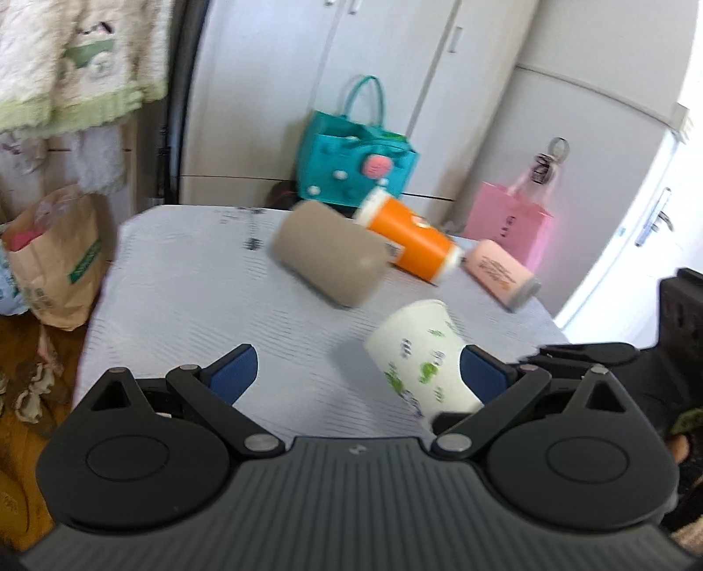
<question>distance from camera to the pink bag at x=510, y=220?</question>
<answer>About 0.995 metres.</answer>
<question>Next: depth of point x=540, y=193 minus depth of point x=185, y=242.</question>
<answer>About 0.577 metres.</answer>
<question>Find the distance between point x=284, y=46 and the camera.</question>
<answer>About 0.702 metres.</answer>
<question>I'd like the distance from the camera to point x=453, y=122.</question>
<answer>About 1.056 metres.</answer>
<question>what depth is point x=103, y=209 at</question>
<answer>About 0.870 metres.</answer>
<question>Estimate the distance from the camera to point x=476, y=121.</question>
<answer>About 1.088 metres.</answer>
<question>I want to know how far point x=179, y=313 is from the camera.</question>
<answer>About 0.263 metres.</answer>
